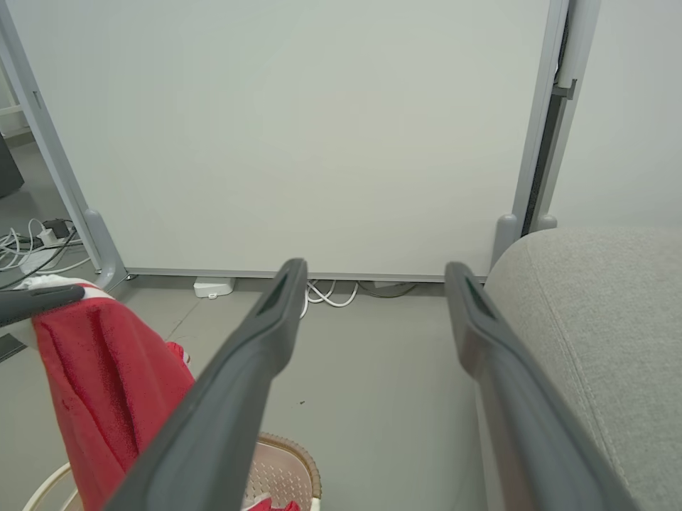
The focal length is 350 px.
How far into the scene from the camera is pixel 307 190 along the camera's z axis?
0.74 metres

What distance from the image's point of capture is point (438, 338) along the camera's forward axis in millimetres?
736

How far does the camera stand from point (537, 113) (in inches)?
22.82

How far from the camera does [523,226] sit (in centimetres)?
71.2

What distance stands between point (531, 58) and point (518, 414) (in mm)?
662

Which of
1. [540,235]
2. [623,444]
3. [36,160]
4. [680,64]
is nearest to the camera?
[623,444]

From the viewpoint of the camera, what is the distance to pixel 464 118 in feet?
1.99

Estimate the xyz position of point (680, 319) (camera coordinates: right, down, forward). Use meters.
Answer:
(0.274, 0.053, 0.245)

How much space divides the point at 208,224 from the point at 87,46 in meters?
0.39

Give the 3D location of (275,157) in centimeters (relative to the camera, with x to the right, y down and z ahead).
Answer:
(-13.1, -19.8, 70.9)

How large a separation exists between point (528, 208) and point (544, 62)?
27.7cm

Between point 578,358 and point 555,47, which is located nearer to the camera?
point 578,358

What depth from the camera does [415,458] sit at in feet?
1.74

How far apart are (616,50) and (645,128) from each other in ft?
0.49

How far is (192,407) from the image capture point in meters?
0.07

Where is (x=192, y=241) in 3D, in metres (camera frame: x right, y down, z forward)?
(-0.352, -0.033, 0.860)

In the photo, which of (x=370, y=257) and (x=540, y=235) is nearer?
(x=540, y=235)

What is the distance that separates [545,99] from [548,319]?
0.46 meters

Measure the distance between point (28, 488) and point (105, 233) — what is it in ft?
1.76

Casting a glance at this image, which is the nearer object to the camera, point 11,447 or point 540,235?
point 540,235

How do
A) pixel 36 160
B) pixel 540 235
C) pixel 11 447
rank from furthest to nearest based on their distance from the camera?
pixel 36 160 > pixel 11 447 > pixel 540 235

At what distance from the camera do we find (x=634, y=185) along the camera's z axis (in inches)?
23.81

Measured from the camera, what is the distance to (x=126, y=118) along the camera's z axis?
721 millimetres
